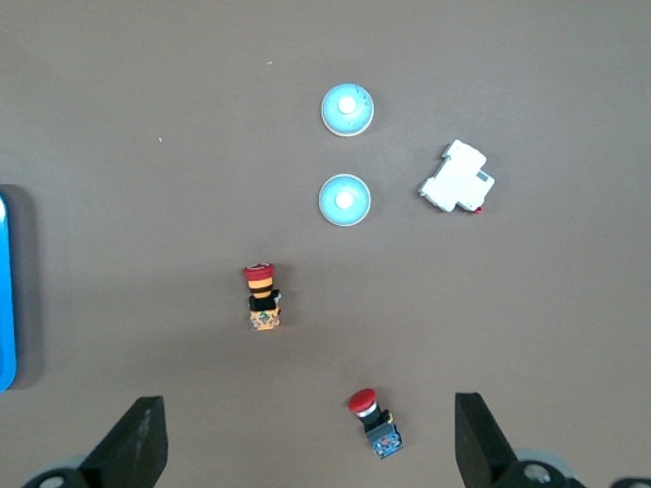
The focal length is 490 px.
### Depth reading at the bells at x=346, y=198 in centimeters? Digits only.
58.2

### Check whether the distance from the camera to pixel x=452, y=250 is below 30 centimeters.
No.

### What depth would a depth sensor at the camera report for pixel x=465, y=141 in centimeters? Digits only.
59.7

